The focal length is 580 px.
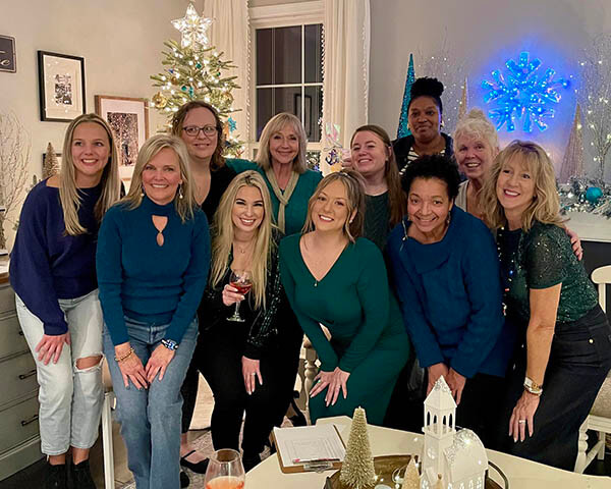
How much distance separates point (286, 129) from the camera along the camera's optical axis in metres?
2.78

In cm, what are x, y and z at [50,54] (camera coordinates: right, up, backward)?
(-202, 150, -461)

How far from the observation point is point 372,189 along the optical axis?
9.08 ft

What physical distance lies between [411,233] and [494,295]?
389 millimetres

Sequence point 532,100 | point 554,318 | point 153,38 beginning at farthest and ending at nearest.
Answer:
1. point 153,38
2. point 532,100
3. point 554,318

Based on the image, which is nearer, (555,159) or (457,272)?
(457,272)

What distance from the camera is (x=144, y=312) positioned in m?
2.30

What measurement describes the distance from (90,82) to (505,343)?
4194 mm

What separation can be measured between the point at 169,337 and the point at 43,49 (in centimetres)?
335

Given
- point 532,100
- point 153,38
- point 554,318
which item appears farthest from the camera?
point 153,38

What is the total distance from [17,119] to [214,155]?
2425 millimetres

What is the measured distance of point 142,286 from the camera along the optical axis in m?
2.29

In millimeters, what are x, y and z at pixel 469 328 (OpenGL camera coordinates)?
(621, -317, -2201)

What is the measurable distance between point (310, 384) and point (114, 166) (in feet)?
4.44

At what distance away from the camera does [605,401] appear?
7.71 feet

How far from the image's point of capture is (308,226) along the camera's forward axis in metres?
2.50

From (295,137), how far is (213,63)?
2.07 metres

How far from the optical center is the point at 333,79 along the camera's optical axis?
5.38 metres

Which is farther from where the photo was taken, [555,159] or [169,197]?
[555,159]

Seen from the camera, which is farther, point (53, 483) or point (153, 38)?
point (153, 38)

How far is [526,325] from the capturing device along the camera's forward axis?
7.30 ft

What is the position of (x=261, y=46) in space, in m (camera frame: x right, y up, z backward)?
(-0.46, 2.05, -6.02)

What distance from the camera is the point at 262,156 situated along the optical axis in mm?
2850
